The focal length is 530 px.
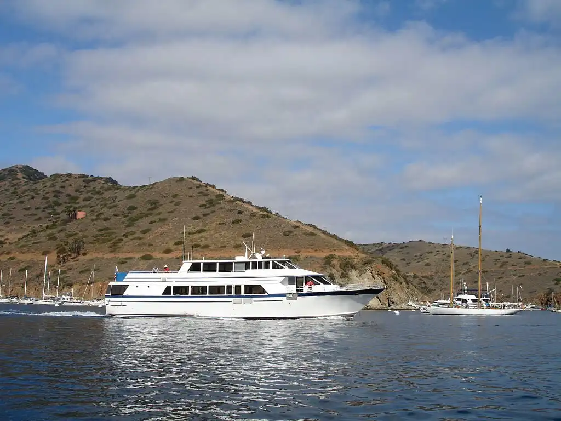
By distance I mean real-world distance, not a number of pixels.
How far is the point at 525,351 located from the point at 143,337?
75.4 feet

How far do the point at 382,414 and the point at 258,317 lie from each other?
31.4 meters

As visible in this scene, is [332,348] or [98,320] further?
[98,320]

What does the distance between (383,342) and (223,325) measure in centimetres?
1419

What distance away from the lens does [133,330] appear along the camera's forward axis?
126 ft

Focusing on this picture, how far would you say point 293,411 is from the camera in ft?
50.5

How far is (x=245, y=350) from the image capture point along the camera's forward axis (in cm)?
2811

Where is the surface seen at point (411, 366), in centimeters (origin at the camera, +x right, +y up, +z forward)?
(590, -704, 2373)

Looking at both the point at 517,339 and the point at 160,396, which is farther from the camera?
the point at 517,339

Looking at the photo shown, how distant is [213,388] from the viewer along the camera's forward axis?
18312 mm

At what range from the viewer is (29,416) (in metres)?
14.8

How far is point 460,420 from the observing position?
581 inches

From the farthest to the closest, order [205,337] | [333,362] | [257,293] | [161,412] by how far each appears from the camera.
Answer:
[257,293], [205,337], [333,362], [161,412]

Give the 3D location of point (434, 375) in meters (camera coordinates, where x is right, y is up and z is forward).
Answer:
(6.36, -6.79, 21.69)

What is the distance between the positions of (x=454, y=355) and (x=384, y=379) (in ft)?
29.1

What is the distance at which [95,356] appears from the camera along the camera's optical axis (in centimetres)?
2552

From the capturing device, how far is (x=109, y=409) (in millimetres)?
15641

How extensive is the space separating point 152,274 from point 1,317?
15.5m

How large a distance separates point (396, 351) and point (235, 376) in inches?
462

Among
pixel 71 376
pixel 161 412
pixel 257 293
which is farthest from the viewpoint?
pixel 257 293

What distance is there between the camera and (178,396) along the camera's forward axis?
17188 mm

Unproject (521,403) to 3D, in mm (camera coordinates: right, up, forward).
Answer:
(7775, -6236, 16969)

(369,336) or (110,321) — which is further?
(110,321)
